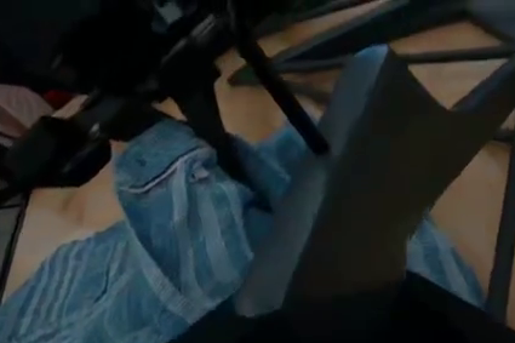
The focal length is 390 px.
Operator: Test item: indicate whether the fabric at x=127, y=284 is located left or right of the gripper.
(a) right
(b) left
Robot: b
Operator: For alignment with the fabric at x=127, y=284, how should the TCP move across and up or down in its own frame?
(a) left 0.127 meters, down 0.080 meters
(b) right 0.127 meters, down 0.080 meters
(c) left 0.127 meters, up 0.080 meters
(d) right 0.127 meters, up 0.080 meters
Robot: a
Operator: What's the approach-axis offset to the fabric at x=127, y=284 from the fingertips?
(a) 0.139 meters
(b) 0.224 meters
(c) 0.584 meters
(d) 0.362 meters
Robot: a
